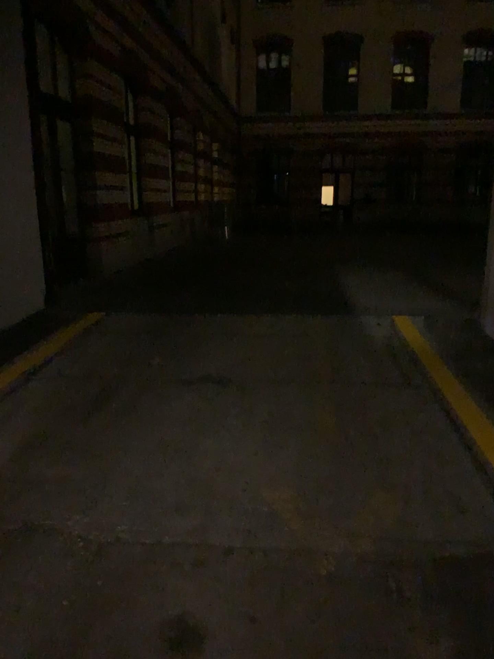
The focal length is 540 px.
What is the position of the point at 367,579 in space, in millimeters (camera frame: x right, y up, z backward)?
(466, -981, -2076)

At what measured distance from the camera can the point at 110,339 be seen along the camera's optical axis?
15.9 ft

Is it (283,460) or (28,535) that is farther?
(283,460)

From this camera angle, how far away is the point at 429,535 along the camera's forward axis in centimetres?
231

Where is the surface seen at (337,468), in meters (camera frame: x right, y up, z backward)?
(0.47, -0.76, -2.82)

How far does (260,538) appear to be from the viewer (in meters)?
2.31

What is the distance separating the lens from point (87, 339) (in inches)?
191

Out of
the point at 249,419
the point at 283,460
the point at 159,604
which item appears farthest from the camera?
the point at 249,419

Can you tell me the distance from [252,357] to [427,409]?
1476 mm

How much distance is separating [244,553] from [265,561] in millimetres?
95

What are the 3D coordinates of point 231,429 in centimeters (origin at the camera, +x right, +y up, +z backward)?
(-9, -64, -326)

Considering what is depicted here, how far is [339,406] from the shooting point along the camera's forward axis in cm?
354

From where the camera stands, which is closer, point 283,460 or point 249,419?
point 283,460

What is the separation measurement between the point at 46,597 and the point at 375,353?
10.4 feet

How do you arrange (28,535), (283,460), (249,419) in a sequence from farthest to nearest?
1. (249,419)
2. (283,460)
3. (28,535)

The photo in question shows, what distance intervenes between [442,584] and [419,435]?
119cm

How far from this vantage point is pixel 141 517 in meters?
2.45

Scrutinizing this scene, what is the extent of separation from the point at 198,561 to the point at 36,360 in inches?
107

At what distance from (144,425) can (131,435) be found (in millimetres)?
140

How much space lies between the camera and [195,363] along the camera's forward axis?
4.30 metres

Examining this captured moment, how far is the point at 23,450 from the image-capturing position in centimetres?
304

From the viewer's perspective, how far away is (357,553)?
2211 millimetres

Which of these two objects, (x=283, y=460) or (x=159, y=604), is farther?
(x=283, y=460)
